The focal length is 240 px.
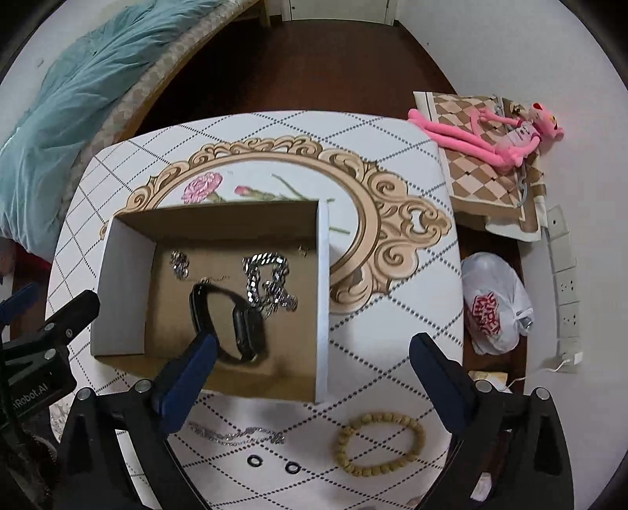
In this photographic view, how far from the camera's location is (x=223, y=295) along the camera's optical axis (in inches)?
7.94

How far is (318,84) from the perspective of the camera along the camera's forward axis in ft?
2.97

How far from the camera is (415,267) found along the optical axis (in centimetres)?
20.6

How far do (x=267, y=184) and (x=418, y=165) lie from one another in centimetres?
16.7

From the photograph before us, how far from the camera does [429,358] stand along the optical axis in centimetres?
8.8

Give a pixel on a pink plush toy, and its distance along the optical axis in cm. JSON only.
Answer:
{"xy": [490, 133], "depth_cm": 52.4}

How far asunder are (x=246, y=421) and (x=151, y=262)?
0.18m

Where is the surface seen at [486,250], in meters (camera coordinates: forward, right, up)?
(0.640, 0.569, 0.053)

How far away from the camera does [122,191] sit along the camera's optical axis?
0.24 metres

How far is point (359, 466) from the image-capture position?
16.0 cm

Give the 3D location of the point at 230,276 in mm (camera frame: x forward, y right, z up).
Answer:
(207, -72, -9)

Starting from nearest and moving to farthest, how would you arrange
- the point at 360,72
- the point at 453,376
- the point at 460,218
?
the point at 453,376 < the point at 460,218 < the point at 360,72

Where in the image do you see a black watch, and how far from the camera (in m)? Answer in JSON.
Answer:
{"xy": [243, 325], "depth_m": 0.165}

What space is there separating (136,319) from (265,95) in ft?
3.59

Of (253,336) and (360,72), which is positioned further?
(360,72)

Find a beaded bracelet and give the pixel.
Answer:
(378, 443)

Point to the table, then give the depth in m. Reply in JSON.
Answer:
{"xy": [392, 156], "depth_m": 0.239}

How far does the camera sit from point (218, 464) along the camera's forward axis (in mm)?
161

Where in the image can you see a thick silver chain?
(267, 283)

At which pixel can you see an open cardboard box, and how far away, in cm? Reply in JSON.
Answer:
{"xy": [322, 283], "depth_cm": 13.2}

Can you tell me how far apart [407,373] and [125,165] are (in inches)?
17.39

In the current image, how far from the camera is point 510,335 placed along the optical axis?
443 millimetres

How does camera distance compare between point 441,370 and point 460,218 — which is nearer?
point 441,370
